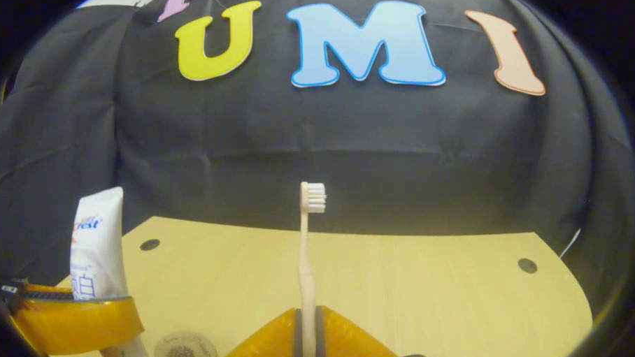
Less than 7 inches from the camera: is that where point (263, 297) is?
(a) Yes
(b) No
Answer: (b) No
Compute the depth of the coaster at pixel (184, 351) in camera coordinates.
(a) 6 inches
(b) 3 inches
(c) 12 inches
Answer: (a) 6 inches
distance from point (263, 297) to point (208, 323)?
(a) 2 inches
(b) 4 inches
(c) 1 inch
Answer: (b) 4 inches
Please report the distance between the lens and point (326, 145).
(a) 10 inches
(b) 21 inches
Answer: (b) 21 inches
